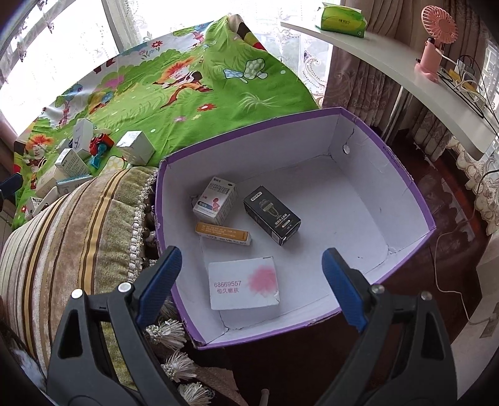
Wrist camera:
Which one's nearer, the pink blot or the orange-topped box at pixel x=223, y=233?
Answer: the pink blot
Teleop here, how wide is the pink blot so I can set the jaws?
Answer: approximately 34mm
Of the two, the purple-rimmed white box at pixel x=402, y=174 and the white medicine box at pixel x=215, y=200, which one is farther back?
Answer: the white medicine box
